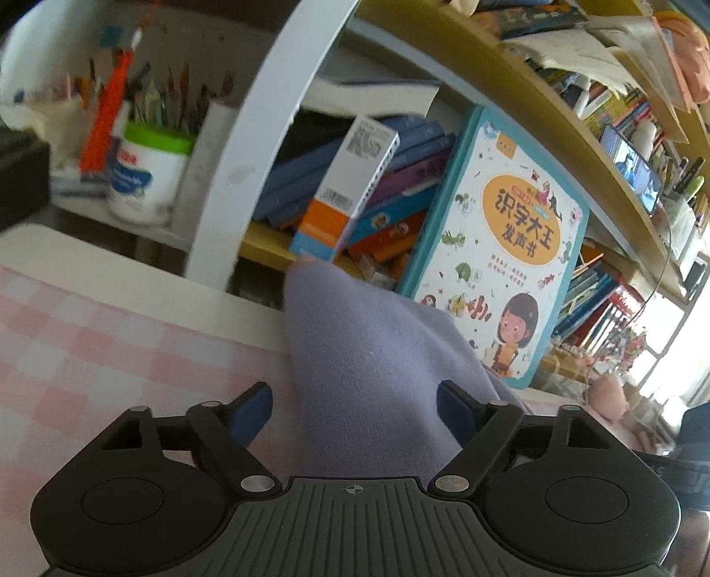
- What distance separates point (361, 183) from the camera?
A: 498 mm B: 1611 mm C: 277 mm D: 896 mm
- C
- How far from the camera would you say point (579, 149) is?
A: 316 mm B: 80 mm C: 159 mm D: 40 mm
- A
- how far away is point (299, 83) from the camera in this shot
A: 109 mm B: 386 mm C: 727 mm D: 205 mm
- D
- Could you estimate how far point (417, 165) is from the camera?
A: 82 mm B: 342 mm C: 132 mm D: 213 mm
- B
